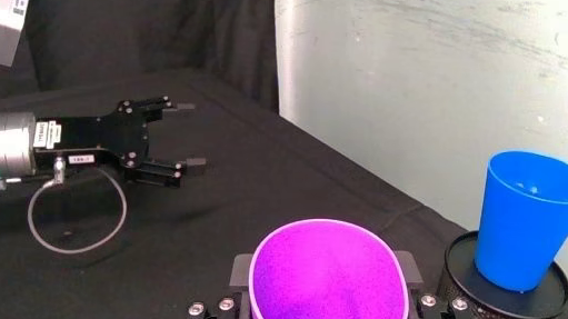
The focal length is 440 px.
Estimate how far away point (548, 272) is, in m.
0.315
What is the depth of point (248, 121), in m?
0.724
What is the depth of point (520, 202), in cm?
26.2
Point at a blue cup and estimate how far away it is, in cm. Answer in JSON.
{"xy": [510, 225], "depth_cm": 27.3}
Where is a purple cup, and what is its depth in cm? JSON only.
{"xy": [328, 286], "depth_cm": 16.9}
